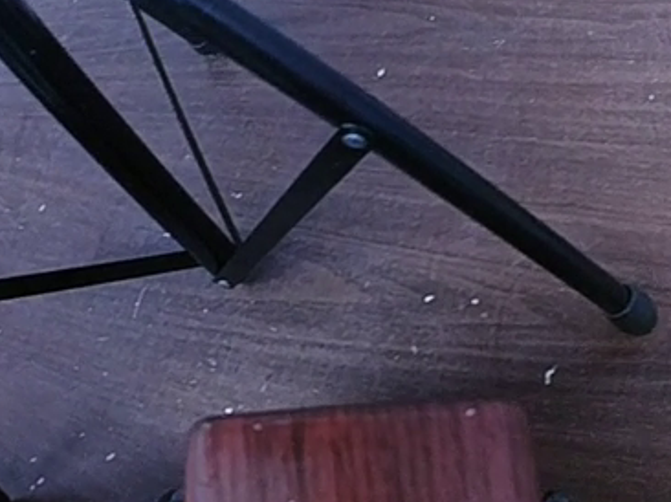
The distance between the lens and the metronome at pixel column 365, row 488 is 2.9 inches.
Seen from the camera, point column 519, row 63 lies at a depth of 13.2 inches.
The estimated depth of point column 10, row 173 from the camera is 17.5 inches.
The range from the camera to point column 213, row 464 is 3.0 inches.
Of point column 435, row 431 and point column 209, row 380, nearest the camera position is point column 435, row 431.
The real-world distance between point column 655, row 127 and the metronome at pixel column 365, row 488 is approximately 11.2 inches.
